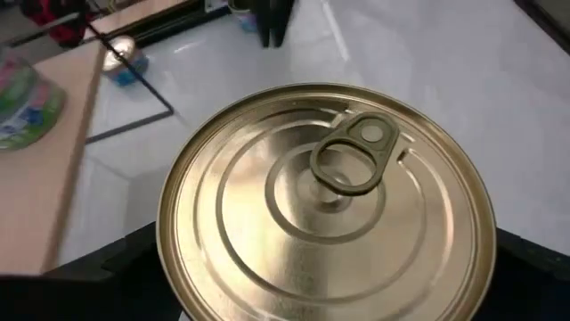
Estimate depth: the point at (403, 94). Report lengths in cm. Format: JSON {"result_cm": 37.0}
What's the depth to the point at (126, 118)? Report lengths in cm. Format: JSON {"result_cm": 49.5}
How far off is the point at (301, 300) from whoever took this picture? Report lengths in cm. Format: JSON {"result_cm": 6.5}
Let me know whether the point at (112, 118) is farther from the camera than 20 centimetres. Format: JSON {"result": true}
